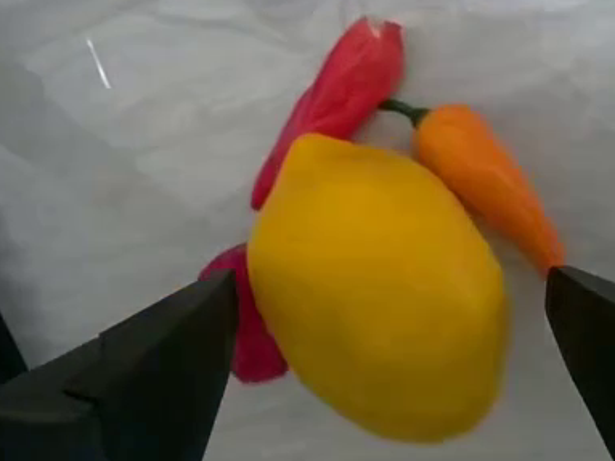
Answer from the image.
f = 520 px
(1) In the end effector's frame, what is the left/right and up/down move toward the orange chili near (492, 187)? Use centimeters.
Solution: Right by 2.2 centimeters, up by 2.1 centimeters
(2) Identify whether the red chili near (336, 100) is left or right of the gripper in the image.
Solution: Left
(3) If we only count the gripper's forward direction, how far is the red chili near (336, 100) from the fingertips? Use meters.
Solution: 0.019 meters
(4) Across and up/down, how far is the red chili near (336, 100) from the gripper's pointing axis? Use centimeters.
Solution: Left by 1.2 centimeters, up by 3.7 centimeters
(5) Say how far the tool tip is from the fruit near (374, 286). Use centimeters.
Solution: 2.3 centimeters
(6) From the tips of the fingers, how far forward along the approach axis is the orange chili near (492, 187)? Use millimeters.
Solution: 9 millimeters
